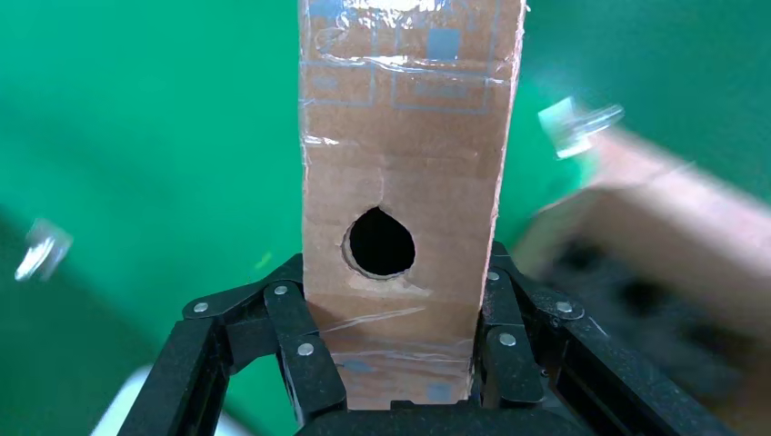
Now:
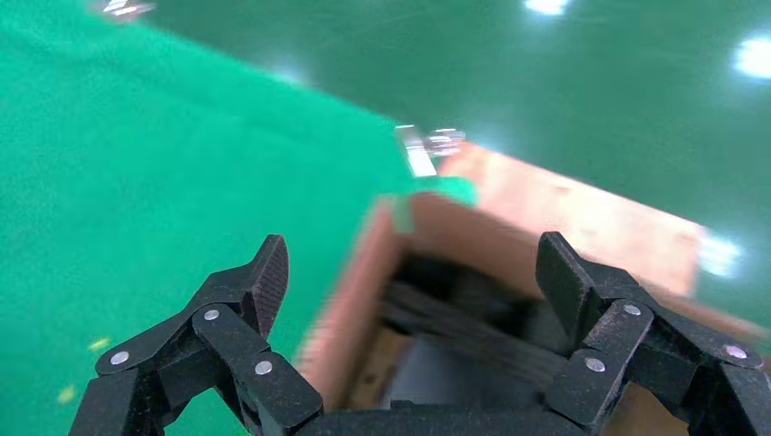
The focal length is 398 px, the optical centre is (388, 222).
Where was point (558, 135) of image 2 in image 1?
[727, 107]
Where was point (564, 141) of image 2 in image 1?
[731, 114]
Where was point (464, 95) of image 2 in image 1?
[633, 51]
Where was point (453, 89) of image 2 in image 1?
[623, 43]
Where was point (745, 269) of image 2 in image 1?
out of view
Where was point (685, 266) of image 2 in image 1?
out of view
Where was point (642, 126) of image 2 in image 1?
out of view
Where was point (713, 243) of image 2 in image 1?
out of view
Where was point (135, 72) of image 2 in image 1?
out of view
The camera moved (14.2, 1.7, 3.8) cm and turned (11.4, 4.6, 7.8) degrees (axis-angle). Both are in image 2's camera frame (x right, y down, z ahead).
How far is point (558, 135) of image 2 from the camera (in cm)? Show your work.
Same point in image 1: (727, 107)
Lens distortion: small
Corrected for the turn = (727, 107) rotated by (-11.4, -4.6, -7.8) degrees = (651, 155)
Shift in x = 651 − 558 = 93 px
Pixels from centre = 651 − 388 = 263 px
Depth = (focal length × move right − pixels from centre × move ahead) / shift = (398 × 14.2 − 263 × 3.8) / 93 = (5651.6 − 999.4) / 93 = 4652.2 / 93 = 50.0 cm
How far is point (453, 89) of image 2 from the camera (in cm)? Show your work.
Same point in image 1: (623, 43)
Lens distortion: small
Corrected for the turn = (623, 43) rotated by (-11.4, -4.6, -7.8) degrees = (549, 112)
Shift in x = 549 − 453 = 96 px
Pixels from centre = 549 − 388 = 161 px
Depth = (focal length × move right − pixels from centre × move ahead) / shift = (398 × 14.2 − 161 × 3.8) / 96 = (5651.6 − 611.8) / 96 = 5039.8 / 96 = 52.5 cm
